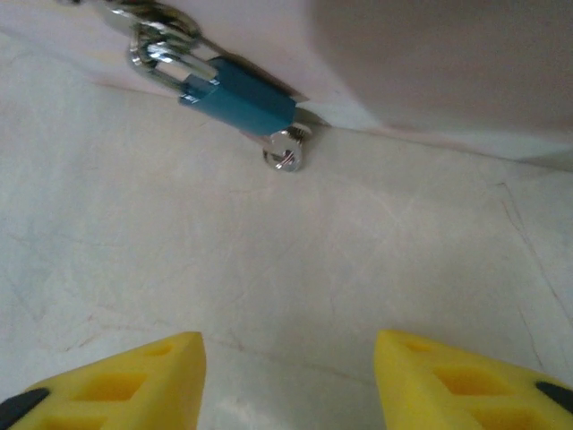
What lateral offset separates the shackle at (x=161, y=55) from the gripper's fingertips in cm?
Left by 2.8 centimetres
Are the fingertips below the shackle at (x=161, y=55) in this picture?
Yes
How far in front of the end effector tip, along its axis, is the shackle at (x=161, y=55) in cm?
1.7 centimetres
